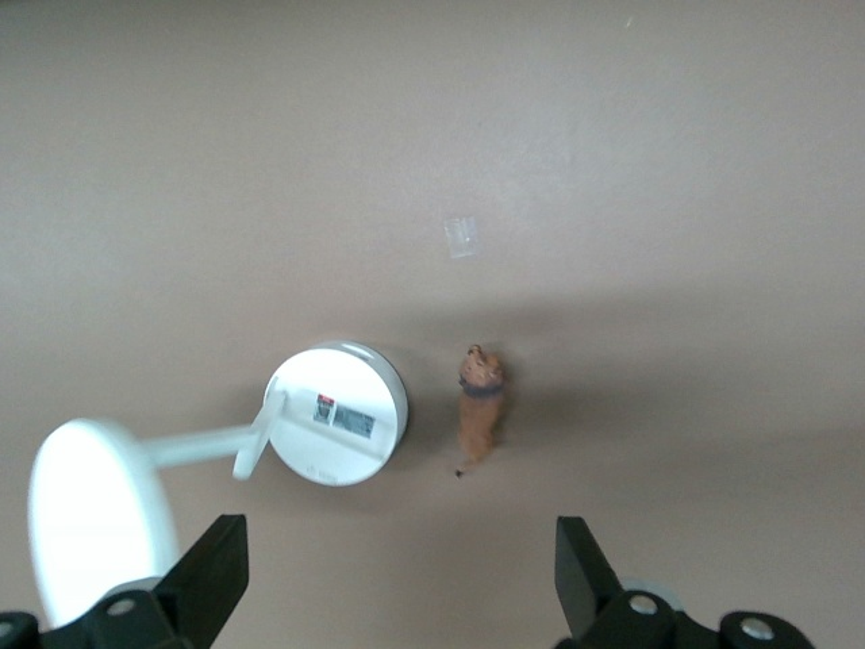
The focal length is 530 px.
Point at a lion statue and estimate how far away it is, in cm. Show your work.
Position in the image: (479, 409)
Endpoints: (459, 410), (504, 410)
Apparent size = 504 − 459 = 45 px
Actual size ≈ 3.4 cm
Distance = focal length × actual size ÷ apparent size = 530 × 3.4 ÷ 45 = 40.0 cm
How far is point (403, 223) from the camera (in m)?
0.424
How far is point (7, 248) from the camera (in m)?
0.492
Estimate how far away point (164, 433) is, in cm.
49.9
